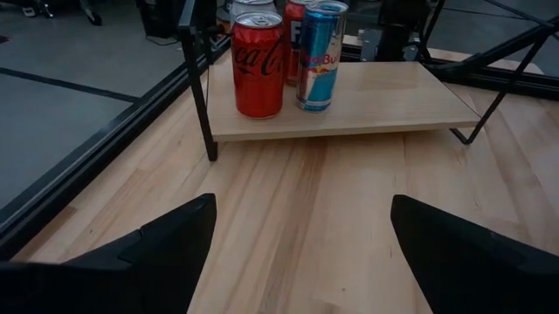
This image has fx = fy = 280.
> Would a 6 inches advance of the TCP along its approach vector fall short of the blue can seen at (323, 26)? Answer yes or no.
yes
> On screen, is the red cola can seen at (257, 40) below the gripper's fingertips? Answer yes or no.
no
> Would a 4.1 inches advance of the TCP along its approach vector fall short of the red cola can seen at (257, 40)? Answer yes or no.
yes
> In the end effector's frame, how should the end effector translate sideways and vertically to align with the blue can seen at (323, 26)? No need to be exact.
right 4 centimeters, up 9 centimeters
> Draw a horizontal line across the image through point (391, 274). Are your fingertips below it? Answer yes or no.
no
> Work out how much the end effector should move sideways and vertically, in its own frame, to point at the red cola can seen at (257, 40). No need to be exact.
left 4 centimeters, up 7 centimeters
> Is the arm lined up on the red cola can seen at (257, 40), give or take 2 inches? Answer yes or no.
no
